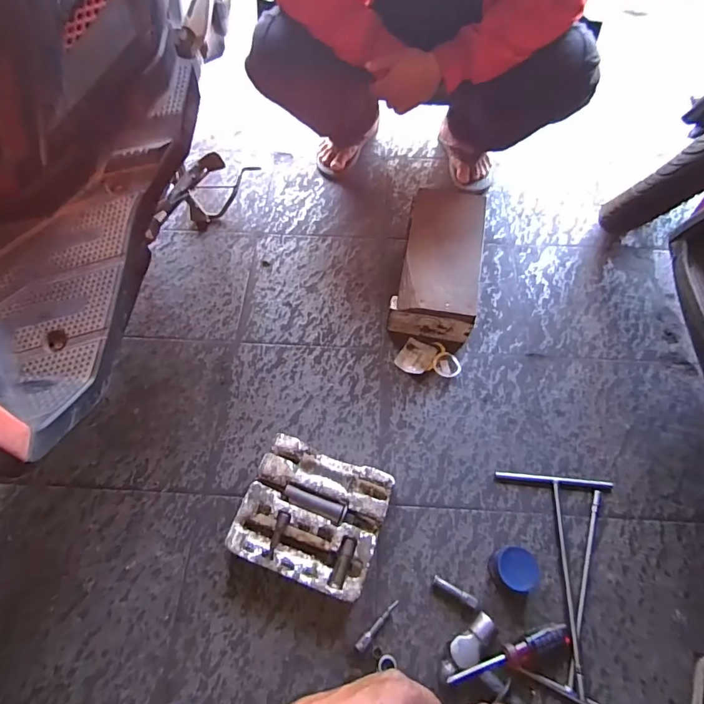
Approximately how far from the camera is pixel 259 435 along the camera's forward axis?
750 millimetres

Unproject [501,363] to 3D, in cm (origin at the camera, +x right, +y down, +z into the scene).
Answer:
(29.8, 2.3, 82.2)

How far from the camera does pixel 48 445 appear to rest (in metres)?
0.442

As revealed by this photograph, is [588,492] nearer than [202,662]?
No

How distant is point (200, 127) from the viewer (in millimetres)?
1173

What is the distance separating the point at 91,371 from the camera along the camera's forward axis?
0.512 m

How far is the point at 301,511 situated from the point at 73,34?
2.313ft

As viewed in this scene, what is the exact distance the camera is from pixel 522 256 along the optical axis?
950 mm

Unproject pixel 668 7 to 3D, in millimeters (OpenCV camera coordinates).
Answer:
(1182, -1287, 1545)

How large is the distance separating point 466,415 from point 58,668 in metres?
0.735

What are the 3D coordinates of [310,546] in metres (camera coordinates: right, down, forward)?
(-0.065, 0.304, 0.645)

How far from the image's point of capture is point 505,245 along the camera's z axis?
968 millimetres

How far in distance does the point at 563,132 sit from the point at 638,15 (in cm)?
83.4

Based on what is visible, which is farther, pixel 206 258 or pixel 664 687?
pixel 206 258

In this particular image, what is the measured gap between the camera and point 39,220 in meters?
0.579

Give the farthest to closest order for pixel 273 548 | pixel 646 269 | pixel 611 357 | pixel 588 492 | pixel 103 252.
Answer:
pixel 646 269 > pixel 611 357 > pixel 588 492 > pixel 273 548 > pixel 103 252

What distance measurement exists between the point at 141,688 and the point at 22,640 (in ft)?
0.649

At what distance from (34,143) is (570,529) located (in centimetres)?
94.6

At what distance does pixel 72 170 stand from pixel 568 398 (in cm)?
89.1

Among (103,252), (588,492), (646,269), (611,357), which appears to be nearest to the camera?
(103,252)

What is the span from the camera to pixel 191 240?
97.2 cm

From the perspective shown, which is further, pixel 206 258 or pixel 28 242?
pixel 206 258

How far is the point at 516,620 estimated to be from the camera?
615 mm
